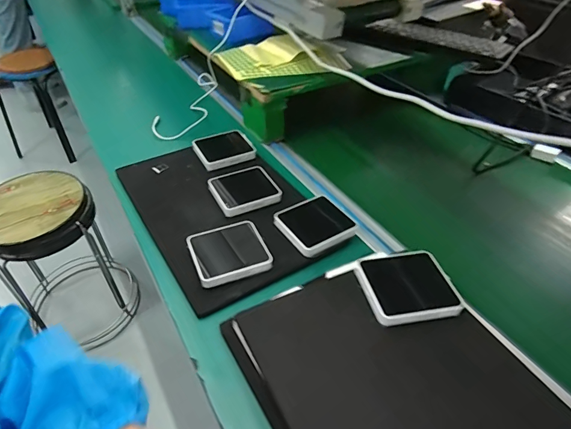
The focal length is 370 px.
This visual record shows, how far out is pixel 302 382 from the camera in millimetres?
408

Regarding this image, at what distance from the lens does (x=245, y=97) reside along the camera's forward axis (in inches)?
29.12

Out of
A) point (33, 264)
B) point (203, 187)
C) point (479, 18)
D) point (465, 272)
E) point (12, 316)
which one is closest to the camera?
point (12, 316)

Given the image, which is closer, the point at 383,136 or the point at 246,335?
the point at 246,335

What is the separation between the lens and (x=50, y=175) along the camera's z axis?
101.6cm

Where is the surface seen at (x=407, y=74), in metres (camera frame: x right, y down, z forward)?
(0.282, -0.327, 0.910)

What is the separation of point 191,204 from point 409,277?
37.2 centimetres

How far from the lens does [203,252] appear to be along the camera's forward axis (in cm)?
52.5

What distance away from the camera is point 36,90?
211.7 centimetres

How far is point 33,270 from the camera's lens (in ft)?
3.99

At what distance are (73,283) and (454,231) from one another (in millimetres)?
1299

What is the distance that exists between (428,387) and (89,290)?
129.6cm

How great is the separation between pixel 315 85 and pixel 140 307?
983mm

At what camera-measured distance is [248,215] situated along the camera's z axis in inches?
22.82

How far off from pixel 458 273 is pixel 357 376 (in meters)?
0.38

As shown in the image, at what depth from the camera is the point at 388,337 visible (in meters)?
0.42

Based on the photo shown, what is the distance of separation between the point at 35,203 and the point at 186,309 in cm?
74.4

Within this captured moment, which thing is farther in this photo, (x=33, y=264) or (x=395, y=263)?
(x=33, y=264)

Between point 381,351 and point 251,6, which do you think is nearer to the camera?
point 381,351

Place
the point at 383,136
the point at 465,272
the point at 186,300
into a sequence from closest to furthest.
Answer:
the point at 186,300 < the point at 465,272 < the point at 383,136

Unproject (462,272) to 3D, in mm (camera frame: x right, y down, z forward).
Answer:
(315, 104, 708)

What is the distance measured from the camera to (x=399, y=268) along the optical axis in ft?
2.05

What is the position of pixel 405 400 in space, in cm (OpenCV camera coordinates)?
(12.1, 18.9, 39.5)
